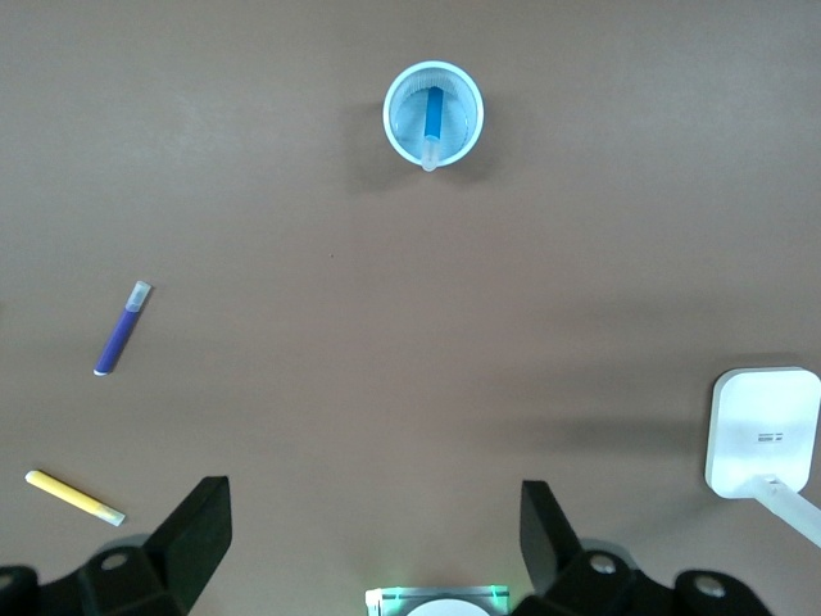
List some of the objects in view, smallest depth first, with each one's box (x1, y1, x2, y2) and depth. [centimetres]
blue marker: [421, 86, 444, 172]; 45.8 cm
white plastic device: [706, 367, 821, 547]; 59.3 cm
blue marker: [94, 281, 151, 376]; 59.7 cm
yellow marker: [26, 470, 126, 526]; 64.4 cm

